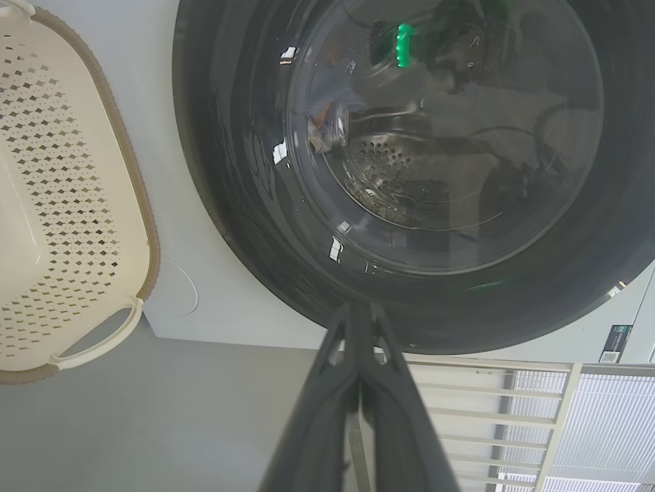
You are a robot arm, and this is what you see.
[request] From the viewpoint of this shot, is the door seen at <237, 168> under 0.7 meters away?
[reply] Yes
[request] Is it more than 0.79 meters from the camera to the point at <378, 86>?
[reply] No
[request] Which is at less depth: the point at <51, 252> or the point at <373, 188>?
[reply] The point at <373, 188>, it seems.
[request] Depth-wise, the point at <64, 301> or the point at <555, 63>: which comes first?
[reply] The point at <555, 63>, I think.
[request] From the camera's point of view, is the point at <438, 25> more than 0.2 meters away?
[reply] Yes
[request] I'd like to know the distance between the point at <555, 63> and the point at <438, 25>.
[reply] Estimated: 0.102 meters.
